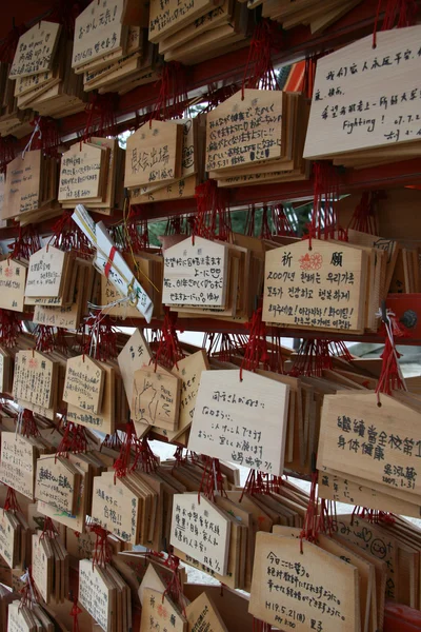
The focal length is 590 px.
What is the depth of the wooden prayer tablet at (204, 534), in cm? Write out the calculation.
Edges: (174, 494), (225, 575)
Real span ~ 19.3 cm
Apparent span = sqrt((225 - 174)**2 + (575 - 494)**2) = 96 px
Distance from the camera = focal length * real span / apparent span = 590 * 19.3 / 96 = 118.6 cm
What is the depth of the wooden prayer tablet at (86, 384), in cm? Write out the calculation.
Edges: (84, 354), (84, 412)
Real span ~ 14.1 cm
Apparent span = 412 - 354 = 58 px
Distance from the camera = focal length * real span / apparent span = 590 * 14.1 / 58 = 143.4 cm
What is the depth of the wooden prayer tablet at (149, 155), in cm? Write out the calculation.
Edges: (153, 120), (153, 185)
Real span ~ 13.7 cm
Apparent span = 185 - 120 = 65 px
Distance from the camera = focal length * real span / apparent span = 590 * 13.7 / 65 = 124.4 cm
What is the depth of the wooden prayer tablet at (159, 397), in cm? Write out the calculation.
Edges: (153, 363), (153, 427)
Real span ~ 13.8 cm
Apparent span = 427 - 363 = 64 px
Distance from the camera = focal length * real span / apparent span = 590 * 13.8 / 64 = 127.2 cm
